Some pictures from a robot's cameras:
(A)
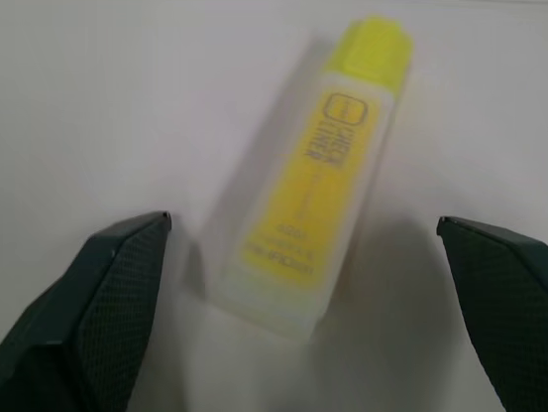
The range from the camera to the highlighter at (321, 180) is 94 mm.
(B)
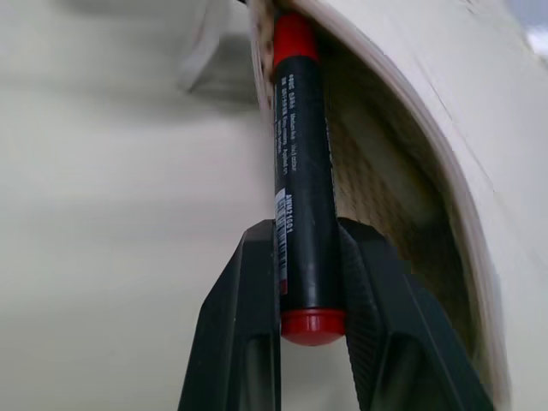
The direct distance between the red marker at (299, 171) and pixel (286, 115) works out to 21 mm.
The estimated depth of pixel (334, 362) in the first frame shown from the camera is 92 mm.
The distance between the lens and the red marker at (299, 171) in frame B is 98 mm.
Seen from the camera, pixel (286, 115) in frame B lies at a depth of 107 mm.
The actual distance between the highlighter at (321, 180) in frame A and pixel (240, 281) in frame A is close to 30 mm.
